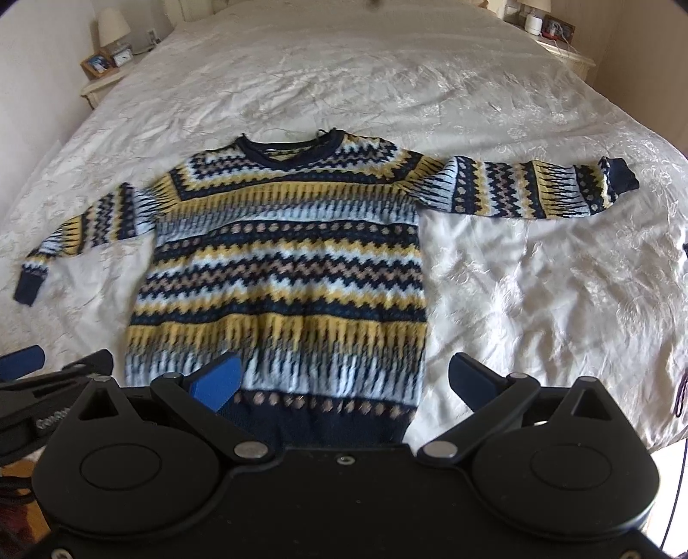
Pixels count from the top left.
### What's nearer the camera in this picture, point [538, 56] or point [271, 271]?
point [271, 271]

### What depth does the camera see point [336, 401] at?
31.5 cm

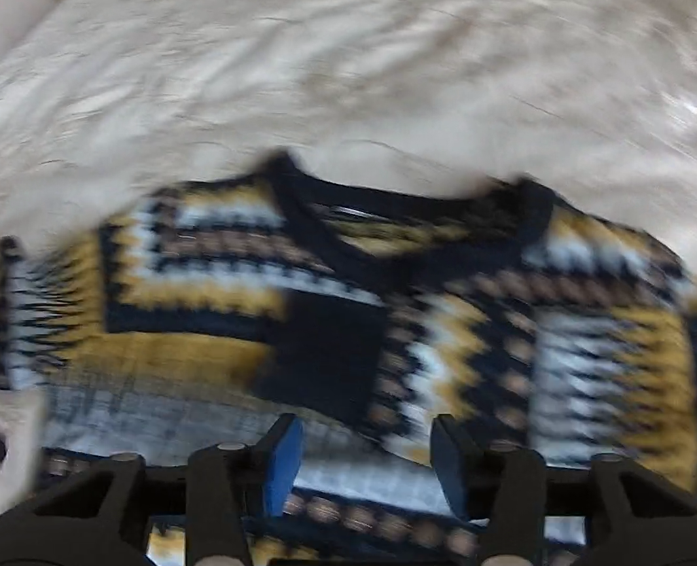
### What's nearer the camera in this picture, point [405, 367] or point [156, 69]?
point [405, 367]

### What depth does the camera see point [294, 555] at?
20.4 cm

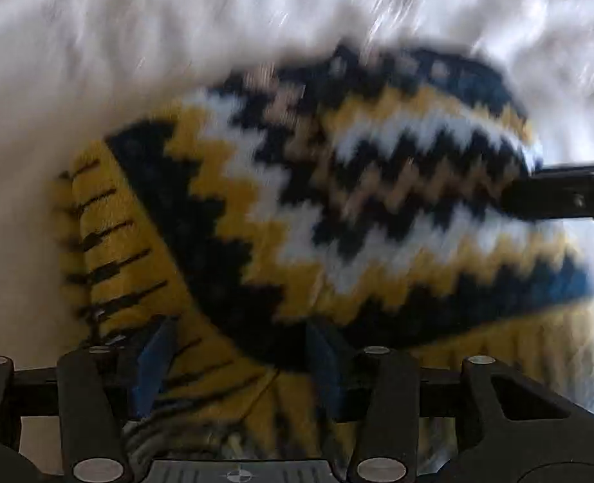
### What's nearer the camera in this picture, point [219, 40] or point [363, 18]?
point [219, 40]

### What depth does the camera see point [265, 4] at?
24.5 cm

